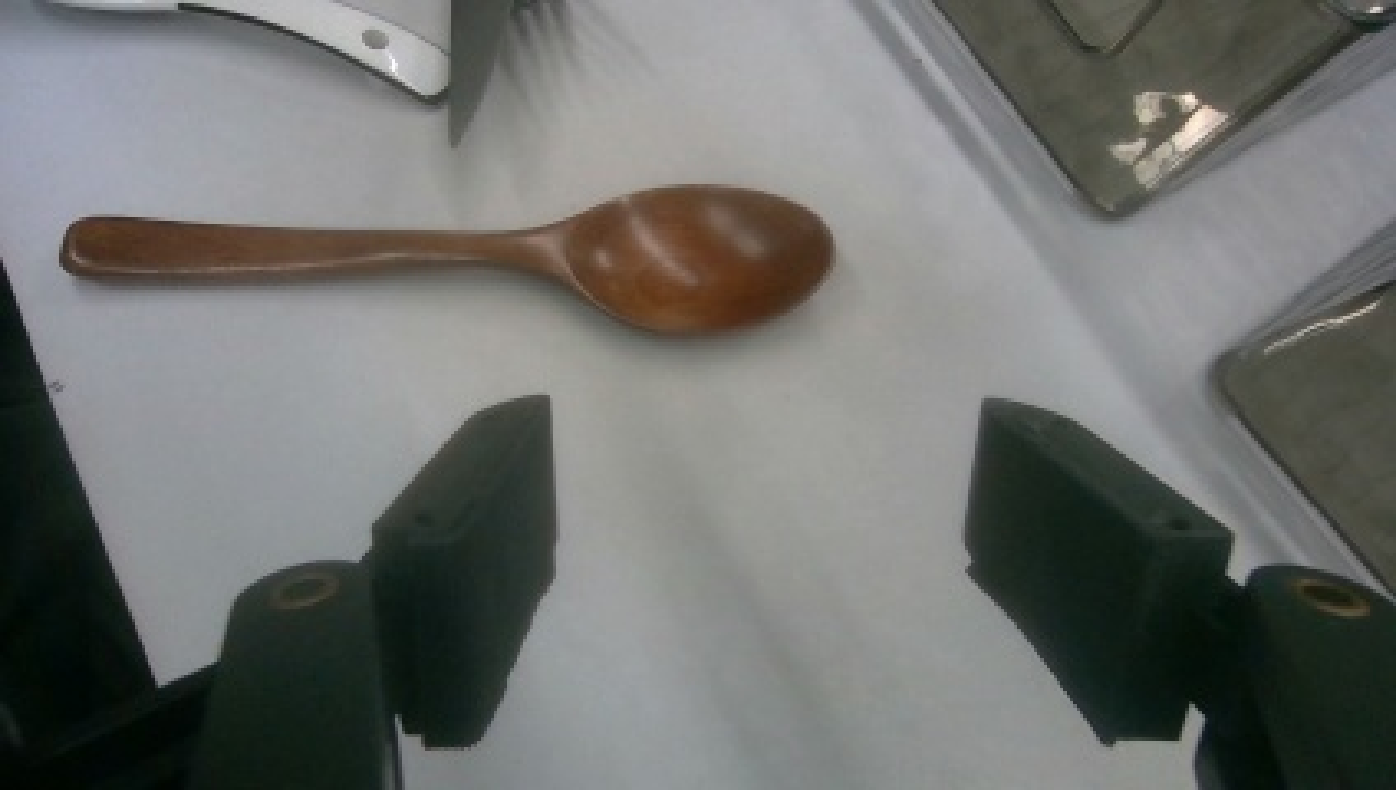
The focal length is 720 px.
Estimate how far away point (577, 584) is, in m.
0.165
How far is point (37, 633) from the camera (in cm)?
18.4
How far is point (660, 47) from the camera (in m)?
0.212
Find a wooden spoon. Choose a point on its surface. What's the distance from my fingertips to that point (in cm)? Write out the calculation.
Where the fingertips would meet: at (753, 436), depth: about 11.2 cm
Wooden spoon: at (696, 258), depth: about 17.3 cm
Forward = object depth - fingertip depth = 17.3 - 11.2 = 6.1 cm
Right of the fingertips: about -0.9 cm
Down from the fingertips: about -3.9 cm
Distance = sqrt(forward^2 + right^2 + down^2) = sqrt(6.1^2 + (-0.9)^2 + (-3.9)^2) = 7.3 cm
